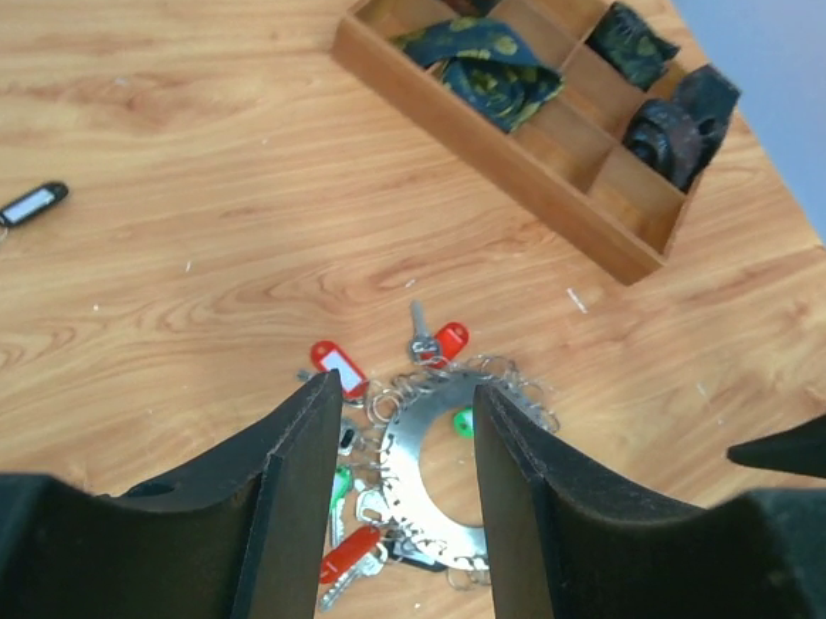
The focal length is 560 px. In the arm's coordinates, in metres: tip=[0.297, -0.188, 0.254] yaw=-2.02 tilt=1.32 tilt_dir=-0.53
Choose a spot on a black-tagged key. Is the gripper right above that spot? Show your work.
Black-tagged key: at (48, 195)
Going straight down, the gripper lands at: (290, 496)
Gap right in the image ~ -0.183 m
Gap up in the image ~ 0.179 m
Image right, in the arm's axes = (cos(yaw), sin(yaw)) = (cos(-2.02), sin(-2.02)) = (-0.434, -0.901)
Image up, in the arm's axes = (-sin(yaw), cos(yaw)) = (0.901, -0.434)
Move = gap right * image right + gap up * image up = -0.183 * (-0.434, -0.901) + 0.179 * (0.901, -0.434) = (0.241, 0.087) m
Goal = tip + move = (0.297, -0.188) + (0.241, 0.087) = (0.538, -0.101) m
Length of the move = sqrt(0.241**2 + 0.087**2) = 0.256 m
Lined up (within 0.02 m)? 0.256 >= 0.02, so no
